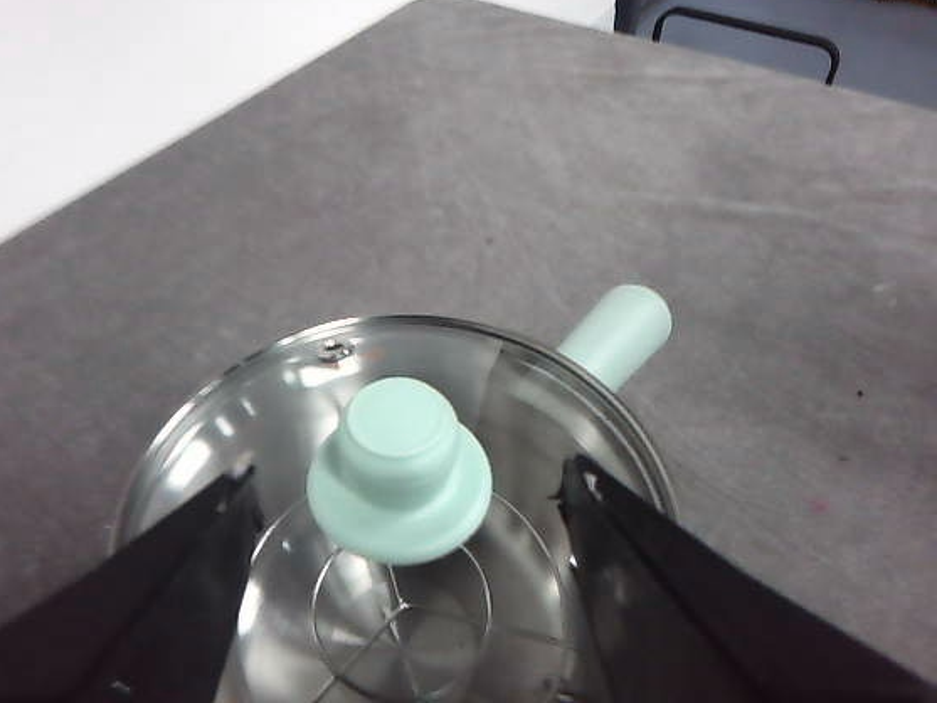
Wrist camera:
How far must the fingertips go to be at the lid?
around 7.7 cm
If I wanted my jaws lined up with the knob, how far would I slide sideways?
left by 0.4 cm
